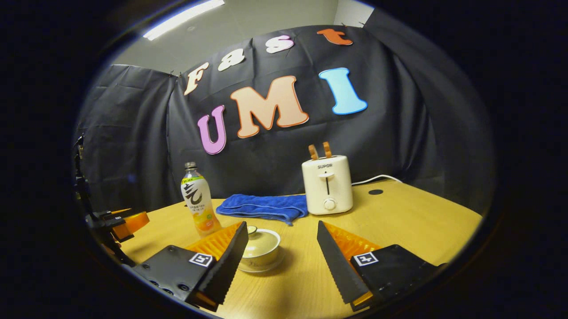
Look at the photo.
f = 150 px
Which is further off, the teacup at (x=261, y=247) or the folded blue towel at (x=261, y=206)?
the folded blue towel

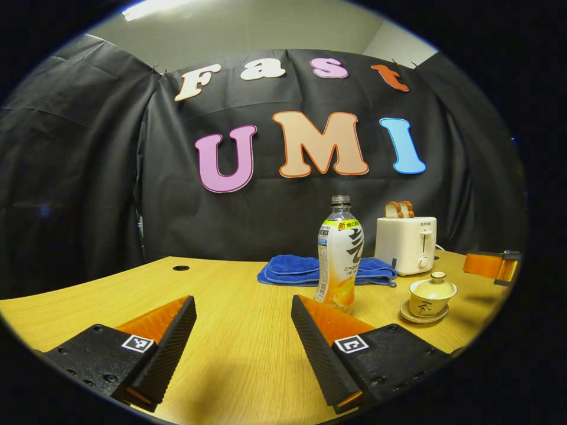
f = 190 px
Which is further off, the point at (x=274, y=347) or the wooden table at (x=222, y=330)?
the wooden table at (x=222, y=330)

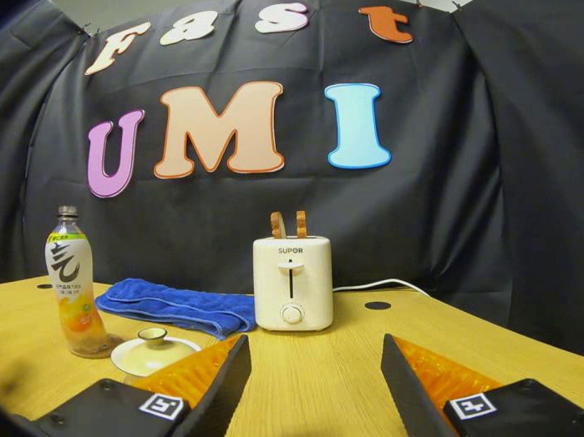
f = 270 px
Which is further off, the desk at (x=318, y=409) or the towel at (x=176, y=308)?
the towel

